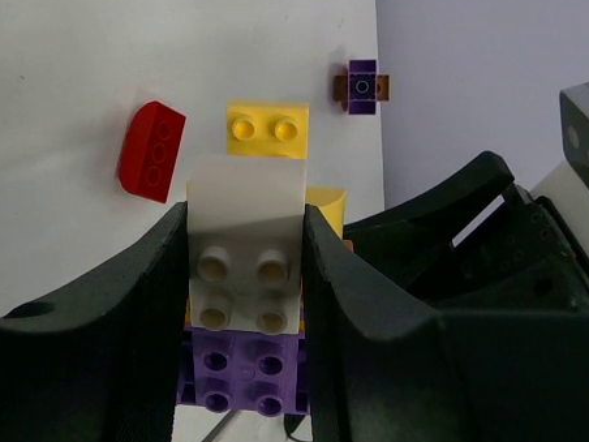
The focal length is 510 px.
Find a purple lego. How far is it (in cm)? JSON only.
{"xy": [244, 369], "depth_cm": 14.6}
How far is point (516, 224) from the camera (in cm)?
22.5
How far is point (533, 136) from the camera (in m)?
0.69
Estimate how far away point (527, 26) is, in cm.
65.8
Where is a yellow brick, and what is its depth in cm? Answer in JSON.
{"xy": [263, 129], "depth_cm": 19.0}
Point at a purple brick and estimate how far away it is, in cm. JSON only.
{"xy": [356, 64], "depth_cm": 56.8}
